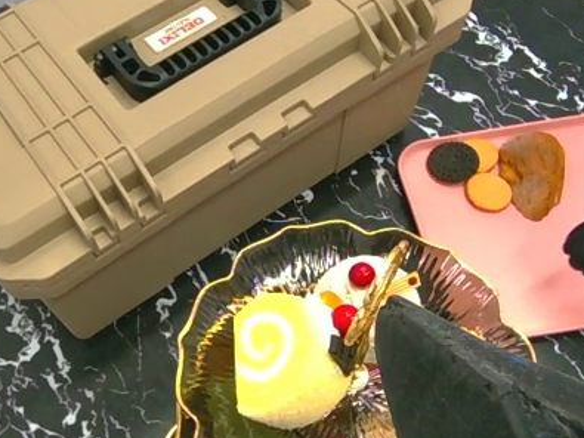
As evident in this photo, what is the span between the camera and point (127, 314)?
1.949ft

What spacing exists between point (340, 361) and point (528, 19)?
2.099 ft

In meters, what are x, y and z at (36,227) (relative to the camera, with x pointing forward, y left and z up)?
(0.401, 0.168, -0.005)

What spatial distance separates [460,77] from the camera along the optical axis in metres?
0.75

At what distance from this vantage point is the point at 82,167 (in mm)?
415

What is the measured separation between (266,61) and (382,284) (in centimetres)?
22.7

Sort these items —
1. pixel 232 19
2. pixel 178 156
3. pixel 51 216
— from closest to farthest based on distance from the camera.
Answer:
pixel 51 216, pixel 178 156, pixel 232 19

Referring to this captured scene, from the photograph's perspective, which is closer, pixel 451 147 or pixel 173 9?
pixel 173 9

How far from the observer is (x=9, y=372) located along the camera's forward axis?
55.9 centimetres

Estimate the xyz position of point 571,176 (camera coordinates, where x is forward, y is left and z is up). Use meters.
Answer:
(0.680, -0.272, 0.041)

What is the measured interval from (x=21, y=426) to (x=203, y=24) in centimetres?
38.0

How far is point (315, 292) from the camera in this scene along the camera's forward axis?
1.025 feet

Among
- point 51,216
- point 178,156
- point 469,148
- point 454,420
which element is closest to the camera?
point 454,420

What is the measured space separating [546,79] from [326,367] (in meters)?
0.57

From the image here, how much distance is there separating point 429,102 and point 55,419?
1.660ft

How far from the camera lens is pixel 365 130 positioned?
25.05 inches

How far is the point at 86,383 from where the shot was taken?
1.828 ft

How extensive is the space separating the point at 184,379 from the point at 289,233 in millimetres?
99

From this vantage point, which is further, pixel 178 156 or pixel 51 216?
pixel 178 156

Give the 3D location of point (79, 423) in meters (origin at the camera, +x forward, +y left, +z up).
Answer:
(0.539, 0.187, -0.181)

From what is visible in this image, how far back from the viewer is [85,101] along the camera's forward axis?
0.45 m

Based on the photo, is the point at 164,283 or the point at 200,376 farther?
the point at 164,283

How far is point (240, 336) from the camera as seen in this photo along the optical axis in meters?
0.31
